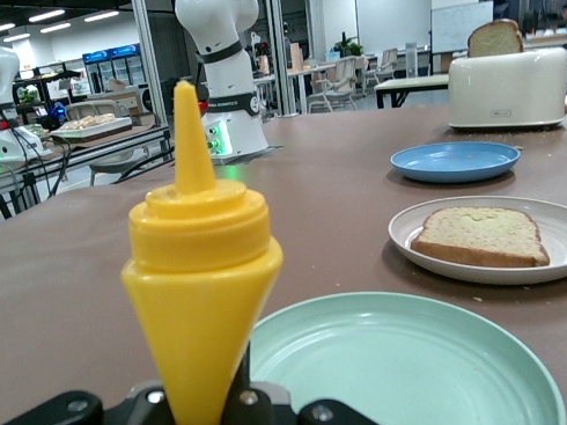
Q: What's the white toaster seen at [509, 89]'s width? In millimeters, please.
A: 152
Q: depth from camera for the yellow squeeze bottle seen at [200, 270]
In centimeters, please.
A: 9.9
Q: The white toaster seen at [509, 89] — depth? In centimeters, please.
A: 95.8
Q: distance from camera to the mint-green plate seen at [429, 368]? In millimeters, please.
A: 298
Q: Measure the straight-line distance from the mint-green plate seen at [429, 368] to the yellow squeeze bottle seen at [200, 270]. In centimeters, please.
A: 25.7
